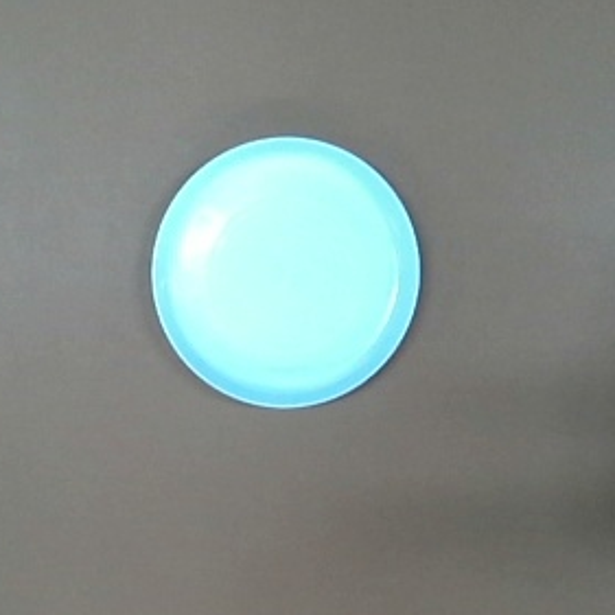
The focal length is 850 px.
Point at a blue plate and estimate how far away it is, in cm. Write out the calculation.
Location: (283, 270)
Opposite edges: (285, 138), (285, 408)
Apparent size = 408 - 138 = 270 px
True size ~ 18.6 cm
Depth = focal length * true size / apparent size = 850 * 18.6 / 270 = 58.6 cm
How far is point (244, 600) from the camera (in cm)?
64.4
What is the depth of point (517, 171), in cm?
58.7
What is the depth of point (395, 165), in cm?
59.1
